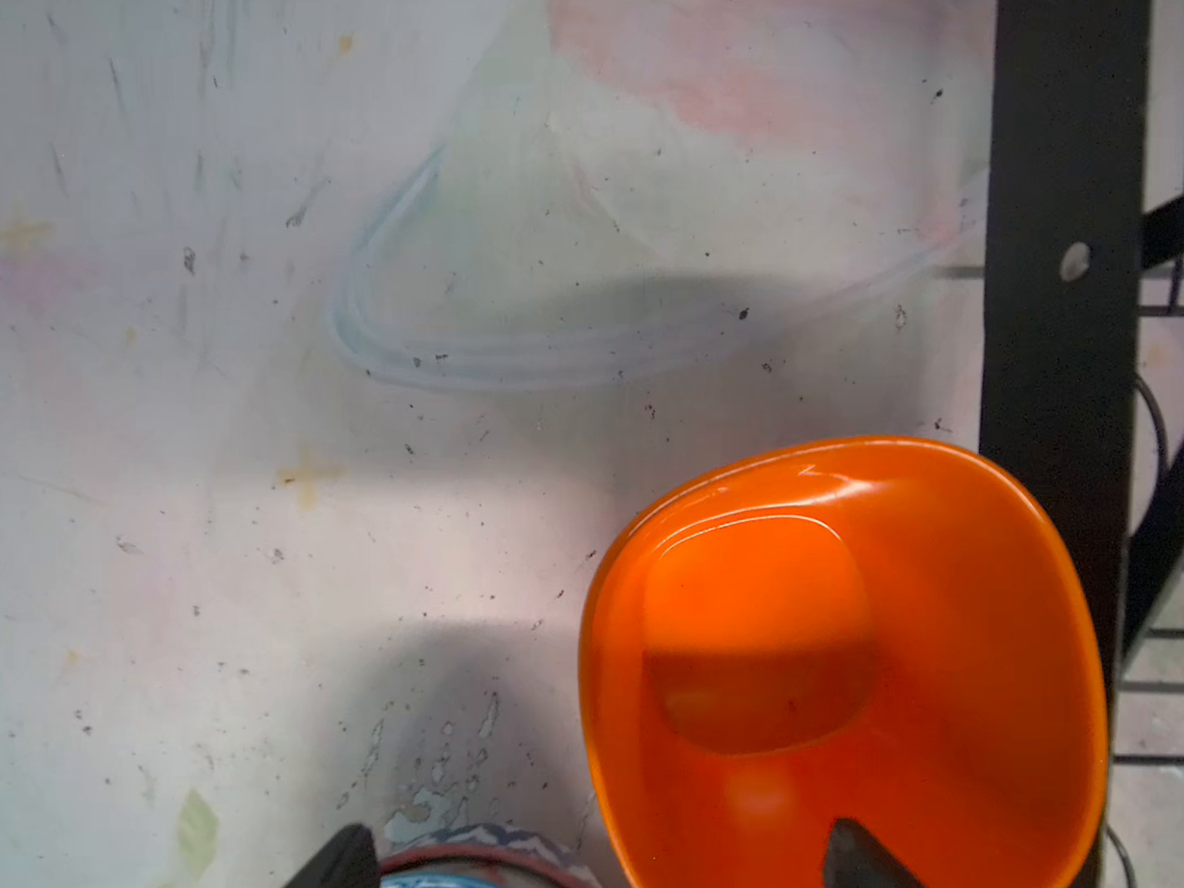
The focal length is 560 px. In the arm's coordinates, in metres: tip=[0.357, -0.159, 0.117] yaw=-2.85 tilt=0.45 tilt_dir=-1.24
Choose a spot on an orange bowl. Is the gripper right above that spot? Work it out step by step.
Orange bowl: at (840, 648)
Spot straight below the gripper: (600, 748)
Offset right in the picture ≈ 0.083 m
Offset up in the picture ≈ 0.002 m
Picture right, in the arm's axes = (cos(yaw), sin(yaw)) = (cos(-2.85), sin(-2.85)) = (-0.958, -0.287)
Picture up, in the arm's axes = (-sin(yaw), cos(yaw)) = (0.287, -0.958)
Move = offset right × picture right + offset up × picture up = 0.083 × (-0.958, -0.287) + 0.002 × (0.287, -0.958) = (-0.079, -0.026) m
Target = tip + move = (0.357, -0.159) + (-0.079, -0.026) = (0.278, -0.185) m
Distance to move = √((-0.079)² + (-0.026)²) = 0.083 m
Lined up (within 0.02 m)? 0.083 ≥ 0.02, so no
